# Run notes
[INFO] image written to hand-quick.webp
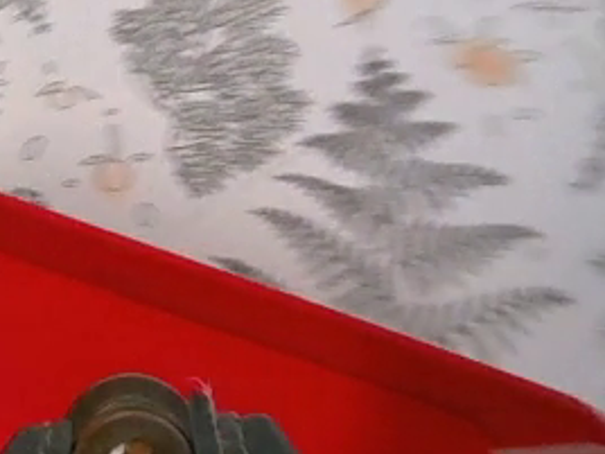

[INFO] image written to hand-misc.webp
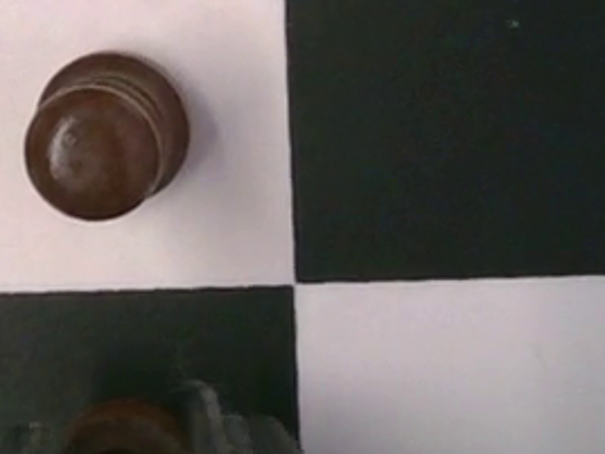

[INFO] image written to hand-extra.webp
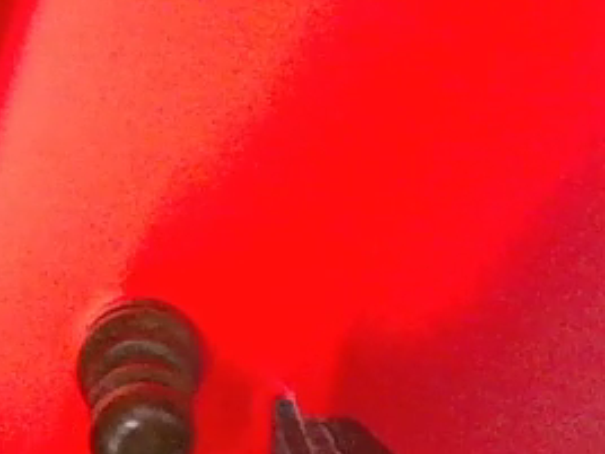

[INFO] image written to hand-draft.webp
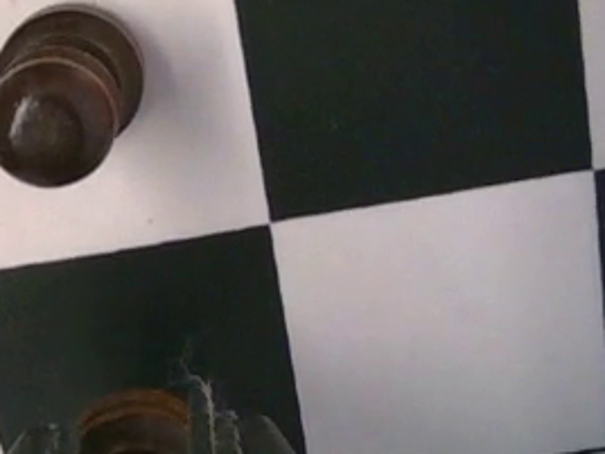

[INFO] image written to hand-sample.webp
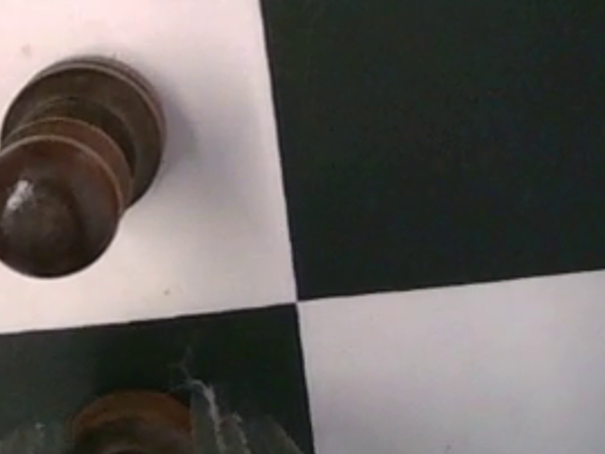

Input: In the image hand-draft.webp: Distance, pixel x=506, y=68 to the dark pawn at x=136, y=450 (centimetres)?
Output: 5.7
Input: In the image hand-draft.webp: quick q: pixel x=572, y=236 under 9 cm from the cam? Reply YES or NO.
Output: NO
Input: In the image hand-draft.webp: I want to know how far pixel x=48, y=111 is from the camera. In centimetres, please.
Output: 8.0
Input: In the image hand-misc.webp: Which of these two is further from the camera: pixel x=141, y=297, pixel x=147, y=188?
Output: pixel x=141, y=297
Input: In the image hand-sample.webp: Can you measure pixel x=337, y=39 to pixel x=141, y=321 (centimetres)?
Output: 3.6
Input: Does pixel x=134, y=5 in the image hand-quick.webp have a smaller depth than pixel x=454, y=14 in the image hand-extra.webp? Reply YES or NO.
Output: NO
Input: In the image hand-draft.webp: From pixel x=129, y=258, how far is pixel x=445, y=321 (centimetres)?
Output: 3.8
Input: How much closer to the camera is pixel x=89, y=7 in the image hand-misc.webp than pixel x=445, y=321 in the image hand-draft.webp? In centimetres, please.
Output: 2.1
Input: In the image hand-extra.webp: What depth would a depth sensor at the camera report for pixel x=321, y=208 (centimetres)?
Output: 12.4
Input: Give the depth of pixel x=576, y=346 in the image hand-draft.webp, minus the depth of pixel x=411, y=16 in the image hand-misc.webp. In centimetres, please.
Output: 2.1
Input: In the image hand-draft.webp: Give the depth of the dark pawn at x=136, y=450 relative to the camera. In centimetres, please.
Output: 9.2
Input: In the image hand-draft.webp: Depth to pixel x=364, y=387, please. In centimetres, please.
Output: 12.2
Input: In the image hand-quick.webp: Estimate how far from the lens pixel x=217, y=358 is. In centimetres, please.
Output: 25.3
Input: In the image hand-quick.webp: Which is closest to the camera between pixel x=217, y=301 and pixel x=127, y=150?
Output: pixel x=217, y=301
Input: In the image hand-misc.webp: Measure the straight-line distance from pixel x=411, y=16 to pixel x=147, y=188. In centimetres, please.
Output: 3.8
